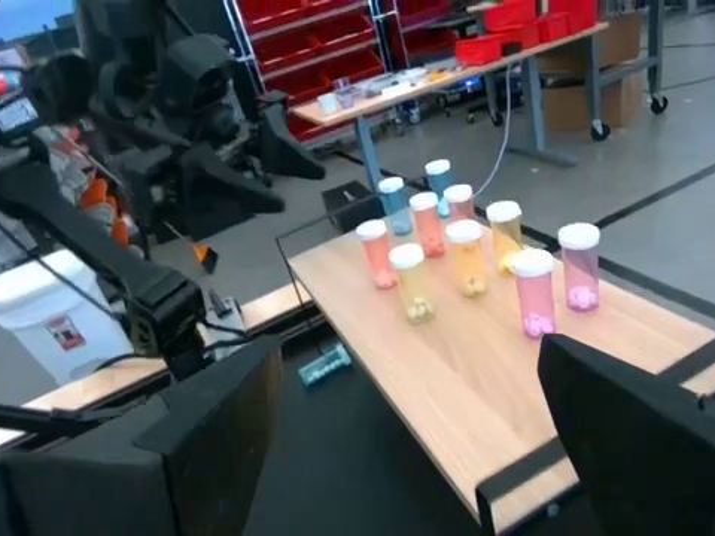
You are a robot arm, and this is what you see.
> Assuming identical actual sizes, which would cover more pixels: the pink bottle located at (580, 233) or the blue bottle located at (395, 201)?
the pink bottle
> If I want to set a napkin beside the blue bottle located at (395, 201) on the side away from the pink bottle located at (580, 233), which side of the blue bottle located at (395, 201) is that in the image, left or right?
left
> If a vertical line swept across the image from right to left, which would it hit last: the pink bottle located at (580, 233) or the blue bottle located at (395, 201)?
the blue bottle
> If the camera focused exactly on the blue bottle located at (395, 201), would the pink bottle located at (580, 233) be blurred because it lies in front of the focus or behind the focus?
in front of the focus
